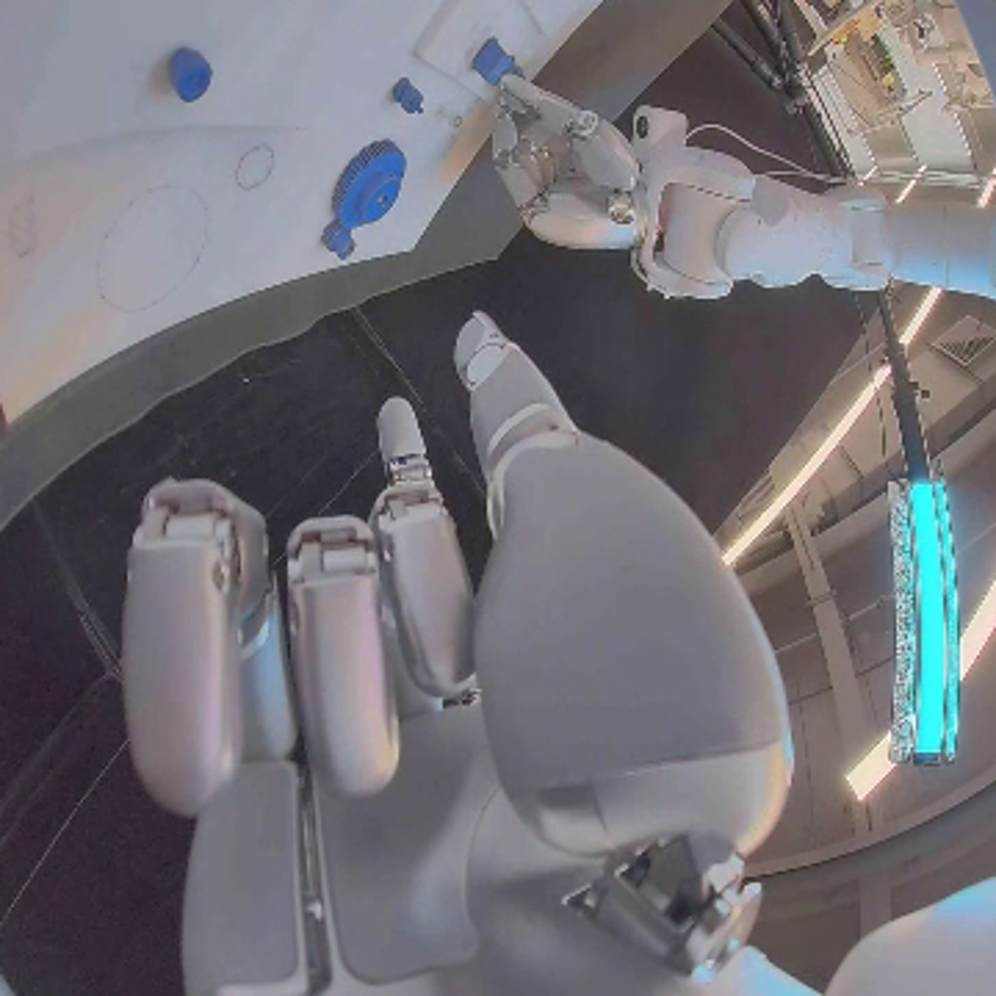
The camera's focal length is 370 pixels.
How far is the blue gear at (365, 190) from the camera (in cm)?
24.2
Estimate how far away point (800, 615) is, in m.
2.03
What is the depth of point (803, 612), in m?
2.03
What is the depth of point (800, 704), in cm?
199.5
